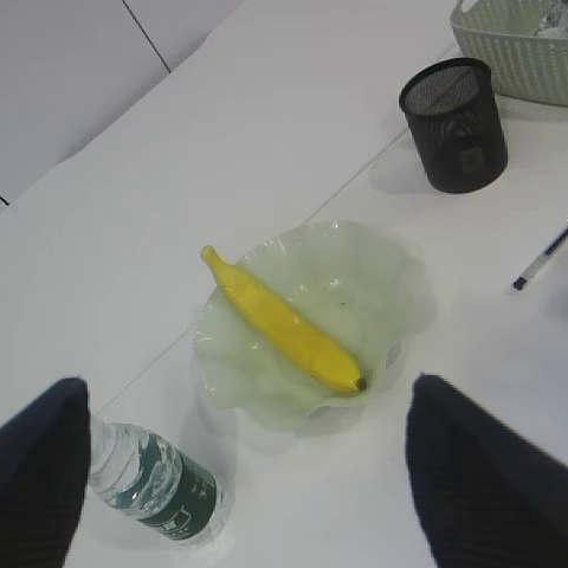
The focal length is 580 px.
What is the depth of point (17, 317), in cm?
85.3
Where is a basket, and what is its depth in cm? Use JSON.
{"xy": [552, 71], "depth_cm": 57.4}
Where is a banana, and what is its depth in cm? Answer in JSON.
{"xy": [312, 352], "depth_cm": 51.9}
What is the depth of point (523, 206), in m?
0.55
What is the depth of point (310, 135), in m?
0.79
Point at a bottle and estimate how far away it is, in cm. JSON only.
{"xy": [142, 476], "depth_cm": 42.1}
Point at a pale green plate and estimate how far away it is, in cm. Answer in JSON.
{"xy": [352, 281], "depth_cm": 57.9}
